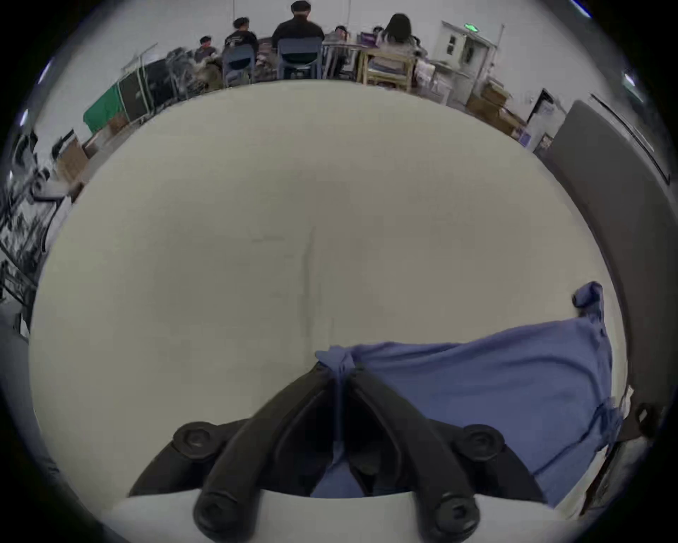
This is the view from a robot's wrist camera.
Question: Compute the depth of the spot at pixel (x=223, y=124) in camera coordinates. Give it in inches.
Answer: The depth is 13.3 in.

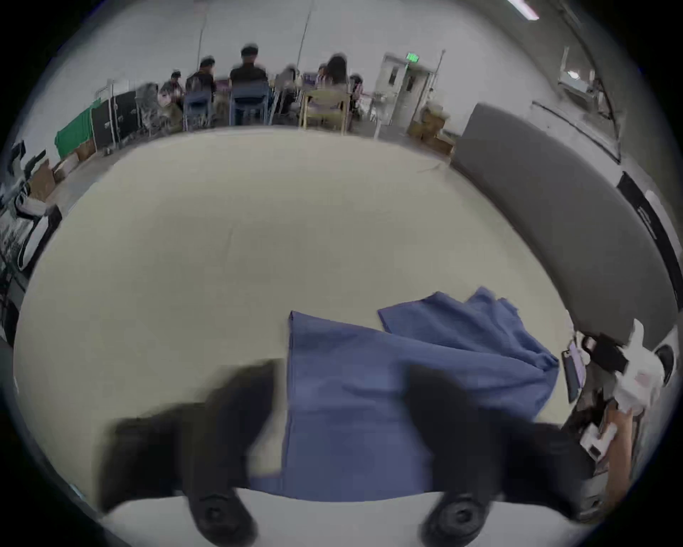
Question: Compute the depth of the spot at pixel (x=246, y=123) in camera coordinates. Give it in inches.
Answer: The depth is 94.3 in.

